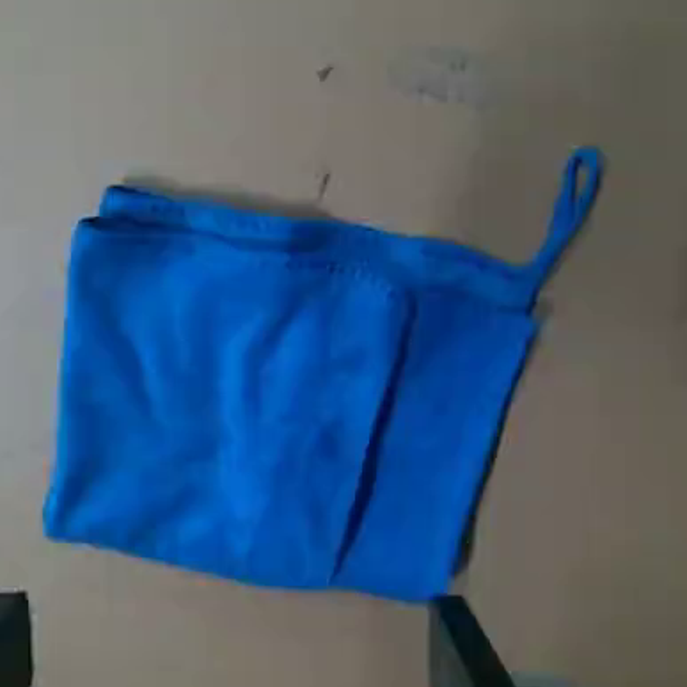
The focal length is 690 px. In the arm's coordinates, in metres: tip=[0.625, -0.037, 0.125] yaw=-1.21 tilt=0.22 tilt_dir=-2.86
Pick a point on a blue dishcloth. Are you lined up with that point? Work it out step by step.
Blue dishcloth: at (288, 386)
Spot straight below the gripper: (255, 409)
Offset right in the picture ≈ 0.012 m
Offset up in the picture ≈ 0.009 m
Picture right, in the arm's axes = (cos(yaw), sin(yaw)) = (cos(-1.21), sin(-1.21)) = (0.353, -0.936)
Picture up, in the arm's axes = (-sin(yaw), cos(yaw)) = (0.936, 0.353)
Move = offset right × picture right + offset up × picture up = 0.012 × (0.353, -0.936) + 0.009 × (0.936, 0.353) = (0.013, -0.008) m
New position = tip + move = (0.625, -0.037) + (0.013, -0.008) = (0.638, -0.045) m
Distance to move = √(0.013² + (-0.008)²) = 0.015 m
Lined up (within 0.02 m)? 0.015 < 0.02, so yes
